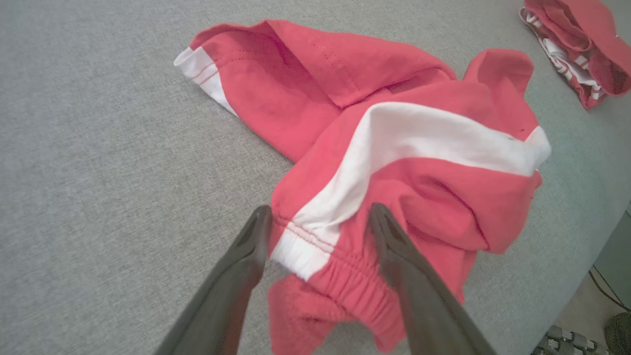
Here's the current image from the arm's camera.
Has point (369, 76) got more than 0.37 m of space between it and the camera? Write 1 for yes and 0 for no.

0

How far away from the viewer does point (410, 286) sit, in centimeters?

6.9 cm

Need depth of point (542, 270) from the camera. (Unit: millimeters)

190 mm

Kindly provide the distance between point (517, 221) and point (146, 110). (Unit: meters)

0.220 m

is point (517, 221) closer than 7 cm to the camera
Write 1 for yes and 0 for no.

0

